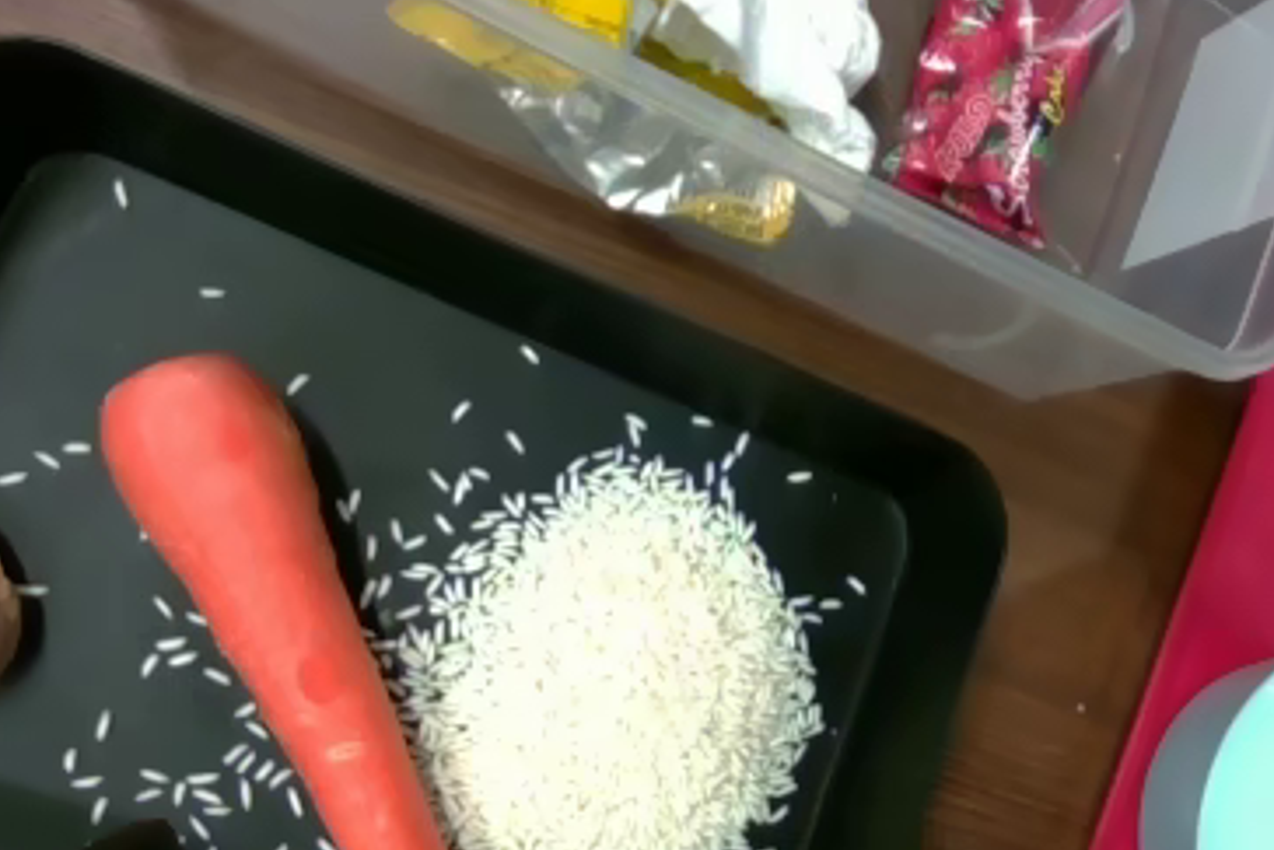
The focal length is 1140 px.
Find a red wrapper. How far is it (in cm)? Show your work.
Position in the image: (1027, 15)
Edge pixels: (936, 17), (1086, 67)
Apparent size = √((1086 - 936)² + (67 - 17)²) = 158 px
Real size ≈ 4.7 cm
Depth = focal length × real size / apparent size = 1140 × 4.7 / 158 = 33.9 cm
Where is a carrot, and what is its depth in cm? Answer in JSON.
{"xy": [197, 428], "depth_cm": 24.5}
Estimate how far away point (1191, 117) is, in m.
0.33
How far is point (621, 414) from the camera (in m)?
0.31
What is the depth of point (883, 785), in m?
0.29
